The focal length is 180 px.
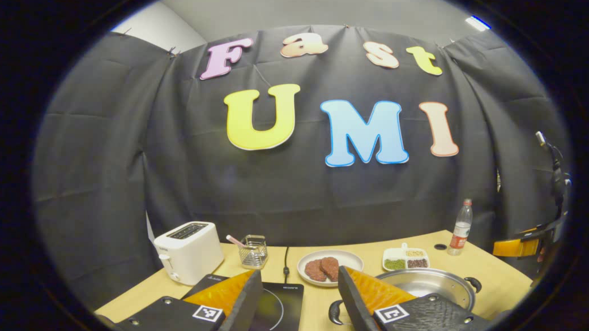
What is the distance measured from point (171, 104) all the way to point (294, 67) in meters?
0.69

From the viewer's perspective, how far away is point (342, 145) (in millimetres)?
723

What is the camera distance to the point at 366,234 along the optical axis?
69.7 centimetres

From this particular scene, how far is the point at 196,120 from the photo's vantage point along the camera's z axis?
77.1cm

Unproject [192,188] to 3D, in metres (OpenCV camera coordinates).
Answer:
(-0.482, 0.112, 0.748)

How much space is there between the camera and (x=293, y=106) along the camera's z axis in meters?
0.74

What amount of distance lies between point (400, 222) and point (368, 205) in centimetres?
18.9

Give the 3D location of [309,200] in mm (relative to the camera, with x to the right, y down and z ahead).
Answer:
(61, 160, 727)

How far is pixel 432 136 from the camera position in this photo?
68.0 cm

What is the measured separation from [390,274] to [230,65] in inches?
46.51

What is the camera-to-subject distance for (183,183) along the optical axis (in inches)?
29.54

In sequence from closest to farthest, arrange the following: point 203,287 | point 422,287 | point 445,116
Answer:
point 422,287 → point 203,287 → point 445,116

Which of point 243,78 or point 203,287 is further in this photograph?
point 243,78

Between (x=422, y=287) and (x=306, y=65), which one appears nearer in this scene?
(x=422, y=287)

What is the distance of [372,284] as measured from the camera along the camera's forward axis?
98 mm

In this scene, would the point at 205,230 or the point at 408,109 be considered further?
the point at 408,109

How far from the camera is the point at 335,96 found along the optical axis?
2.418 feet

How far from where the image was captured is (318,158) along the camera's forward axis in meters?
0.73

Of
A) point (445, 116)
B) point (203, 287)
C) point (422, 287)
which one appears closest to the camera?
point (422, 287)

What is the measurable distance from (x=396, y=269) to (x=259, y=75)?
41.24 inches

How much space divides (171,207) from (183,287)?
53.3 centimetres

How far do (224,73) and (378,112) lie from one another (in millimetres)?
797

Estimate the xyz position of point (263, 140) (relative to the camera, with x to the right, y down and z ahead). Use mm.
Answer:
(-130, -119, 738)
